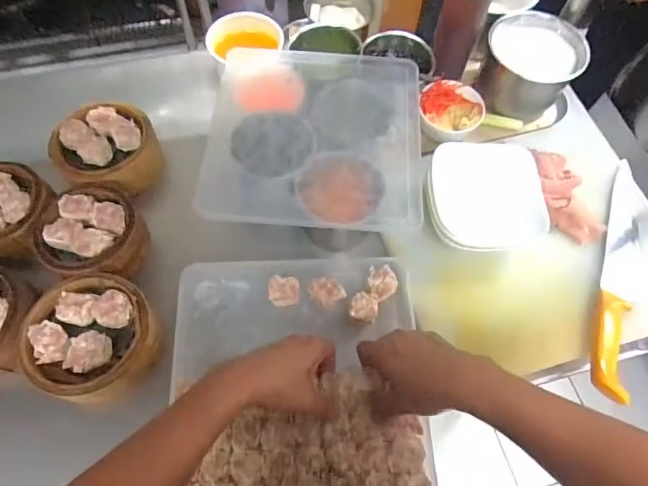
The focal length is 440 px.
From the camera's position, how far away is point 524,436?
1.214 ft

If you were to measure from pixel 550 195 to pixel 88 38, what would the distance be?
178.6 centimetres

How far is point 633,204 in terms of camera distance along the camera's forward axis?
67.3cm

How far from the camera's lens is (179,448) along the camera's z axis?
0.37m

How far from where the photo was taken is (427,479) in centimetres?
48.6

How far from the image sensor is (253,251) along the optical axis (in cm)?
76.8

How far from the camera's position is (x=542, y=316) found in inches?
22.87

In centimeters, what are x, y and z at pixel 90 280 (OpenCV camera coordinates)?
(-29.2, 4.6, 54.9)

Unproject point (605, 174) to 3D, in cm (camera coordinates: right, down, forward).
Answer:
(42.6, -10.3, 66.5)

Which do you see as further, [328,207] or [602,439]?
[328,207]

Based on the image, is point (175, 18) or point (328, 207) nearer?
point (328, 207)

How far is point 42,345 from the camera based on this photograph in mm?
496

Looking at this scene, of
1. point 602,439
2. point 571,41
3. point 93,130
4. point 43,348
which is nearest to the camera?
point 602,439

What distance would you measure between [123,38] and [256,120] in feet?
4.79

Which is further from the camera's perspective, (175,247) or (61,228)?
(175,247)

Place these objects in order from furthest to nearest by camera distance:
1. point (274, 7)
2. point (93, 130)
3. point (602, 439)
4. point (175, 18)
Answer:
point (175, 18) → point (274, 7) → point (93, 130) → point (602, 439)

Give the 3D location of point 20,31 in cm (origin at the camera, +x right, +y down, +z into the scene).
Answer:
(-108.6, -75.4, 156.8)

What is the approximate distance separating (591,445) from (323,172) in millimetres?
409

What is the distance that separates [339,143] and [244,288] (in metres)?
0.24

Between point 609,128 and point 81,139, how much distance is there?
4.600 ft

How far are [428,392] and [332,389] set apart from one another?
12.3 cm

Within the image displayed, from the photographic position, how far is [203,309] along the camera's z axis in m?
0.58

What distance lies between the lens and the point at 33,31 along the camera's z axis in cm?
158.4
